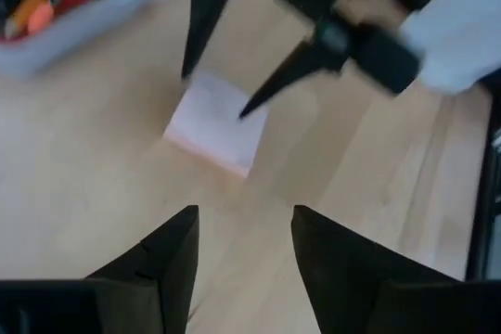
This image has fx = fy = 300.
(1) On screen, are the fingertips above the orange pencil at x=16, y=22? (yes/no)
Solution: no
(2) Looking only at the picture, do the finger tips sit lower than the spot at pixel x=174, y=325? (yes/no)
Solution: no
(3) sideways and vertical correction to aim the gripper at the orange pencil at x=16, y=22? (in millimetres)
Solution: left by 147 mm; up by 80 mm
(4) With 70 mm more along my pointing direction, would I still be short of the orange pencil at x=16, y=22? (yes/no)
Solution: yes
